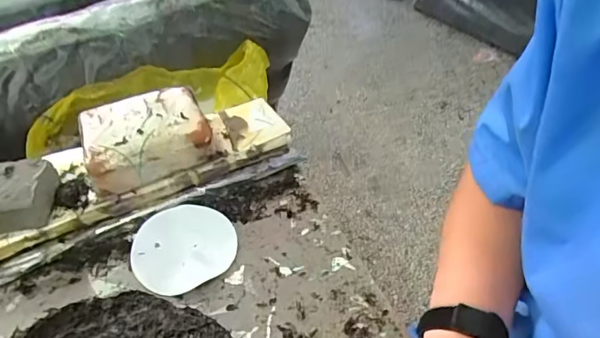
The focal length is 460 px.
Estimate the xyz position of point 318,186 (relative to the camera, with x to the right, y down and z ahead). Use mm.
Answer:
(60, 55, 1461)

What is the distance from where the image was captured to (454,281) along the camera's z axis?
38.7cm

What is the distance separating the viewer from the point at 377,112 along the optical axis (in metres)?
1.70

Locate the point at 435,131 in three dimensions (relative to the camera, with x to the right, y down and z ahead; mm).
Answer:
(485, -133, 1645)

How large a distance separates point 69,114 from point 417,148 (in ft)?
3.76

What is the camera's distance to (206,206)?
565 mm

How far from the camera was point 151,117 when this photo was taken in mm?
555

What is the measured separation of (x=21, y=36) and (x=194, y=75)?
27.7 cm

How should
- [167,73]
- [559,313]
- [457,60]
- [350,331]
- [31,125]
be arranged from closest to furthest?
[559,313] < [350,331] < [31,125] < [167,73] < [457,60]

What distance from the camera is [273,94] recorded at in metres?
1.17

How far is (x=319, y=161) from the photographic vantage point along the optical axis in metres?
1.54

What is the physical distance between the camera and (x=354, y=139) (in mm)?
1597

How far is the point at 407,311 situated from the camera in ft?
3.77

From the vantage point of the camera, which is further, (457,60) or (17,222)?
(457,60)

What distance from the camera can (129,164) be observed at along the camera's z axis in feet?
1.69

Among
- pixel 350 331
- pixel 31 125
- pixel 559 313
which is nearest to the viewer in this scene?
pixel 559 313

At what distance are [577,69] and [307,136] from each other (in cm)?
142.1

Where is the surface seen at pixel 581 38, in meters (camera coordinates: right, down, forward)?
(0.155, -0.072, 0.253)

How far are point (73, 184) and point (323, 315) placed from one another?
31.9 centimetres

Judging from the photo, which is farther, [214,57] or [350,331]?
[214,57]

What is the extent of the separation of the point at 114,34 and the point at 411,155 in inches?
42.05

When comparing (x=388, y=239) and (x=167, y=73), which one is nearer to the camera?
(x=167, y=73)
